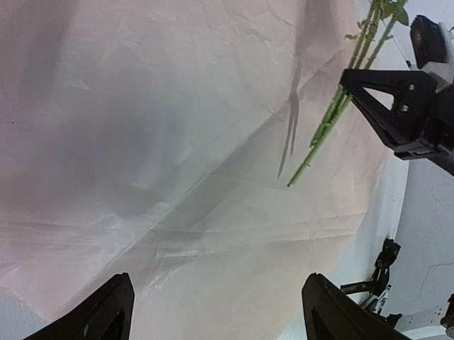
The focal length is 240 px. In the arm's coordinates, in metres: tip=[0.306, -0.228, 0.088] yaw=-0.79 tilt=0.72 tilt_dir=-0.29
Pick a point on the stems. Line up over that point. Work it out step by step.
Stems: at (333, 117)
Going straight down, the gripper lands at: (148, 227)
Offset right in the picture ≈ 0.155 m
Offset up in the picture ≈ 0.081 m
Picture right, in the arm's axes = (cos(yaw), sin(yaw)) = (cos(-0.79), sin(-0.79)) = (0.704, -0.710)
Picture up, in the arm's axes = (-sin(yaw), cos(yaw)) = (0.710, 0.704)
Move = offset right × picture right + offset up × picture up = 0.155 × (0.704, -0.710) + 0.081 × (0.710, 0.704) = (0.167, -0.053) m
Goal = tip + move = (0.306, -0.228) + (0.167, -0.053) = (0.473, -0.281) m
Distance to move = √(0.167² + (-0.053)²) = 0.175 m
Lined up before moving (within 0.02 m)? 0.175 ≥ 0.02, so no
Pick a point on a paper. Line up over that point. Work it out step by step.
Paper: at (177, 142)
Going straight down, the gripper lands at: (148, 227)
Offset right in the picture ≈ 0.024 m
Offset up in the picture ≈ 0.059 m
Picture right, in the arm's axes = (cos(yaw), sin(yaw)) = (cos(-0.79), sin(-0.79)) = (0.704, -0.710)
Picture up, in the arm's axes = (-sin(yaw), cos(yaw)) = (0.710, 0.704)
Move = offset right × picture right + offset up × picture up = 0.024 × (0.704, -0.710) + 0.059 × (0.710, 0.704) = (0.059, 0.024) m
Goal = tip + move = (0.306, -0.228) + (0.059, 0.024) = (0.365, -0.204) m
Distance to move = √(0.059² + 0.024²) = 0.064 m
Lined up before moving (within 0.02 m)? 0.064 ≥ 0.02, so no
